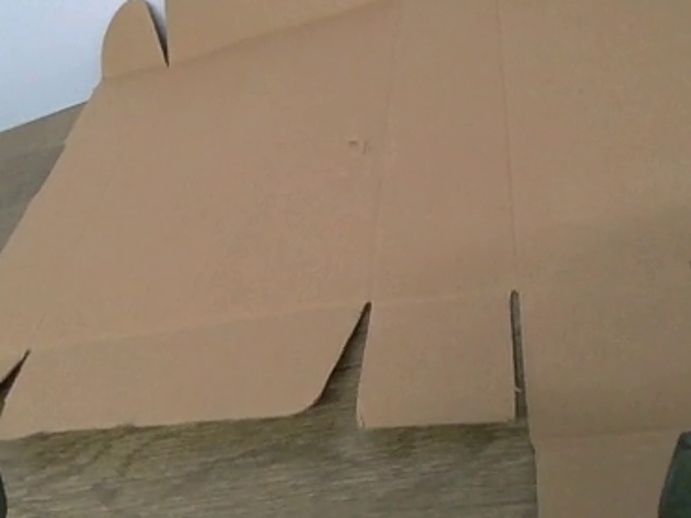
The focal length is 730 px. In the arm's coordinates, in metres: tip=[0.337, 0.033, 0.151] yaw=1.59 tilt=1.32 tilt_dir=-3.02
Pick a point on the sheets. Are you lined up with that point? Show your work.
Sheets: at (565, 145)
Spot straight below the gripper: below the picture
Error right in the picture ≈ 0.062 m
Error up in the picture ≈ 0.216 m
Picture right, in the arm's axes = (cos(yaw), sin(yaw)) = (cos(1.59), sin(1.59)) = (-0.019, 1.000)
Picture up, in the arm's axes = (-sin(yaw), cos(yaw)) = (-1.000, -0.019)
Move = error right × picture right + error up × picture up = 0.062 × (-0.019, 1.000) + 0.216 × (-1.000, -0.019) = (-0.217, 0.058) m
Goal = tip + move = (0.337, 0.033) + (-0.217, 0.058) = (0.120, 0.091) m
Length of the move = √((-0.217)² + 0.058²) = 0.225 m
Lined up (within 0.02 m)? 0.225 ≥ 0.02, so no
